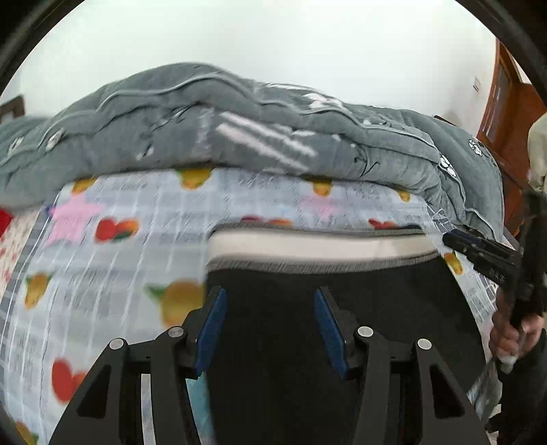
**How distant is the spot at column 406, row 144 from the spot at column 370, row 206?
A: 18 cm
B: 73 cm
C: 150 cm
D: 36 cm**
A: 18 cm

**Tell me the distance from the viewpoint to the spot at column 277, row 245.
A: 14 cm
B: 9 cm
C: 21 cm**
C: 21 cm

**Camera distance of the spot at column 348, row 201?
A: 27 cm
B: 40 cm**
B: 40 cm

**How far from the camera would you say the spot at column 285, row 240 is?
A: 46 cm
B: 22 cm
C: 10 cm**
B: 22 cm

**Depth to the spot at column 306, row 91, please.
A: 41 cm
B: 24 cm**
A: 41 cm

**i need the depth for the spot at column 367, row 115
A: 38 cm
B: 17 cm**
A: 38 cm

**For the log: distance between the spot at column 277, row 245 and the spot at column 367, row 115?
A: 23 cm
B: 39 cm**
B: 39 cm

**Find the depth of the spot at column 370, row 206.
A: 41 cm
B: 20 cm**
A: 41 cm

